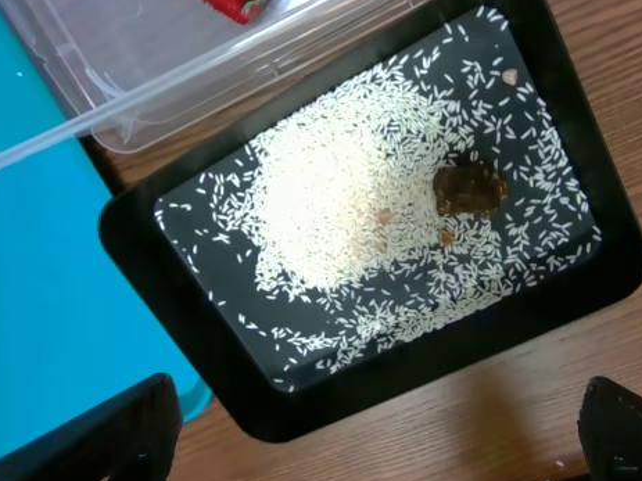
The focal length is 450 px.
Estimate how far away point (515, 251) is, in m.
0.285
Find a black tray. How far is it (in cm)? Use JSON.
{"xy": [275, 415], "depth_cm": 31.6}
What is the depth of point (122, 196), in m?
0.250
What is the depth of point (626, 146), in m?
0.263
